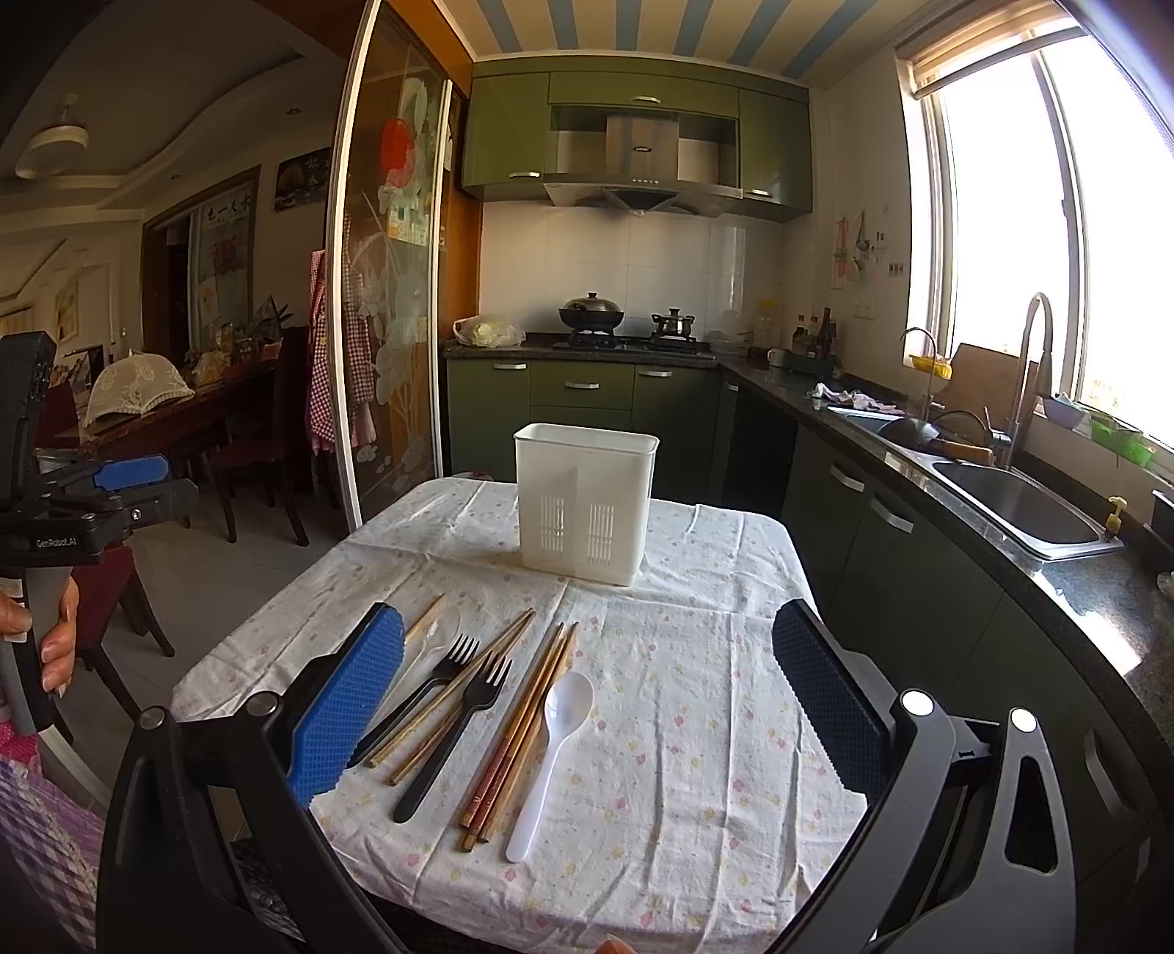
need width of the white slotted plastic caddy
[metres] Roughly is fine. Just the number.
0.14
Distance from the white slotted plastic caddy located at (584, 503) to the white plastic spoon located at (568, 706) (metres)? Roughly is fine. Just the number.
0.21
